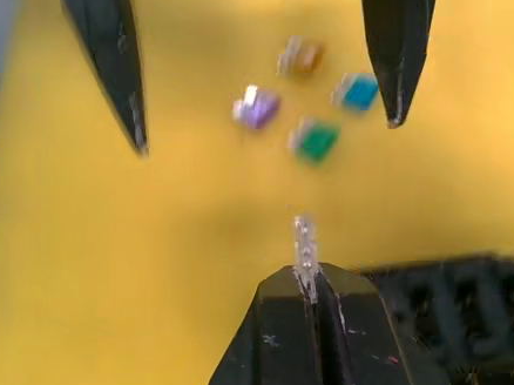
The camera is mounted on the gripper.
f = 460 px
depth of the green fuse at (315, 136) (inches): 8.3
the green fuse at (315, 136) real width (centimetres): 1.9
